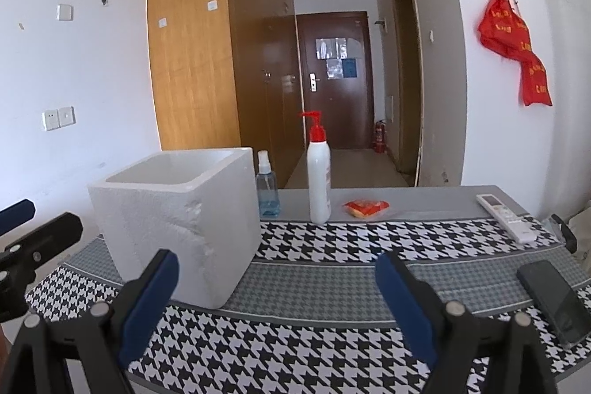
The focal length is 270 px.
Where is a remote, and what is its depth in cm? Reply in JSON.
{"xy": [505, 216], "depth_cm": 35.1}
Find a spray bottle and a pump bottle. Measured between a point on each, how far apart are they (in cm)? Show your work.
Spray bottle: pixel (267, 186), depth ≈ 49.6 cm
Pump bottle: pixel (318, 182), depth ≈ 44.0 cm
Offset in the image plane ≈ 8.5 cm
Depth offset = 49.6 − 44.0 = 5.6 cm
Total distance = √(offset in the image plane² + depth offset²) = √(8.5² + 5.6²) = 10.2 cm
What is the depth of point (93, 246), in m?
0.428
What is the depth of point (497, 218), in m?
0.369
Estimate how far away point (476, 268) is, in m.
0.283
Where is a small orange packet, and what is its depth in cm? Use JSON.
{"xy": [366, 208], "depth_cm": 45.7}
